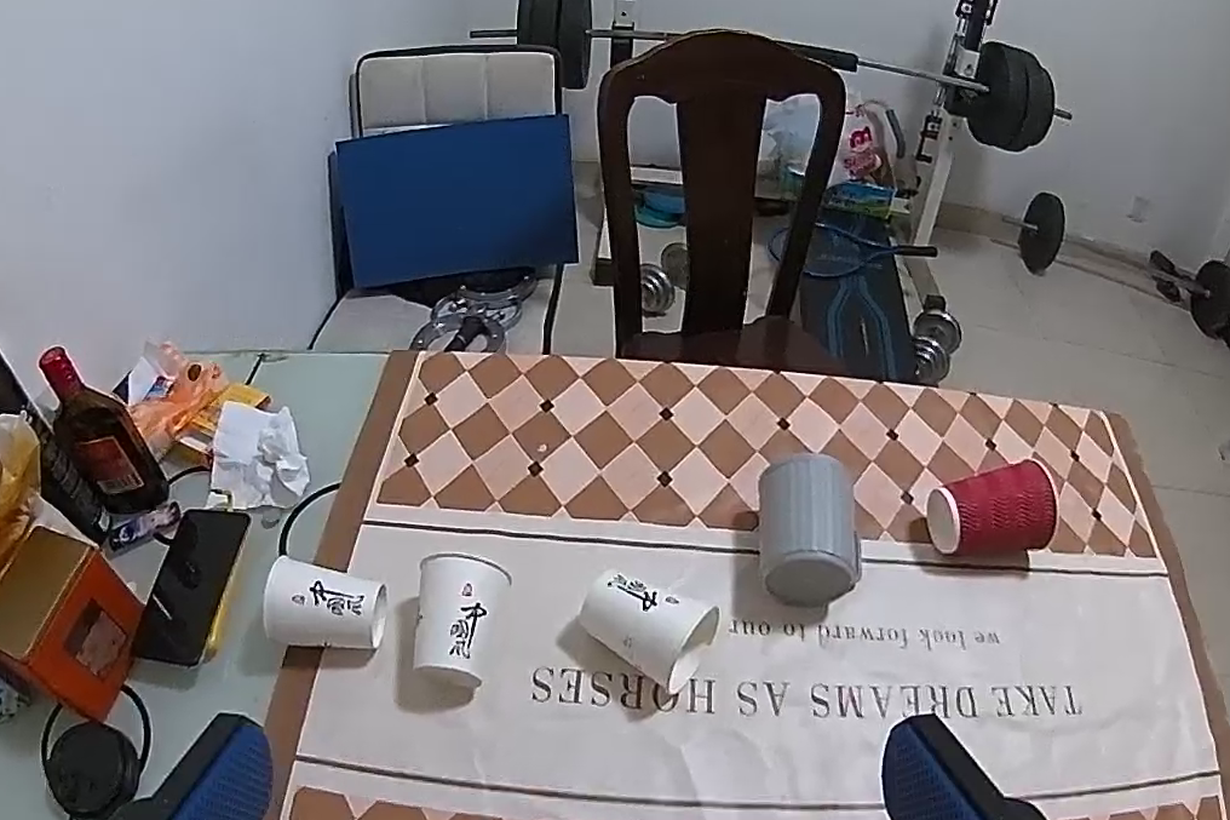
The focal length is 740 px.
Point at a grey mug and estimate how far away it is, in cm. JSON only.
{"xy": [806, 528], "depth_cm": 55.5}
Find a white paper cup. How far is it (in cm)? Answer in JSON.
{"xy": [325, 603], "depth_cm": 53.7}
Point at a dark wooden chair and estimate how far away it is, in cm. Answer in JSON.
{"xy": [718, 190], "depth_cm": 112.3}
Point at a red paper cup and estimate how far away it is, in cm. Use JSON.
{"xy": [990, 505], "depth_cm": 57.9}
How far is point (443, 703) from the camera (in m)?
0.55
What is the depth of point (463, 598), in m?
0.54
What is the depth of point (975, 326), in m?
1.97
